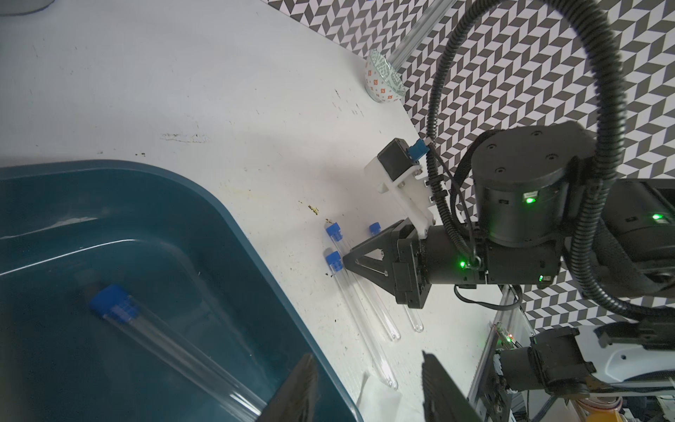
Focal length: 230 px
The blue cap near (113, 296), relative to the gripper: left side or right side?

Left

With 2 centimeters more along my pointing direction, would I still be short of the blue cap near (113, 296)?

Yes

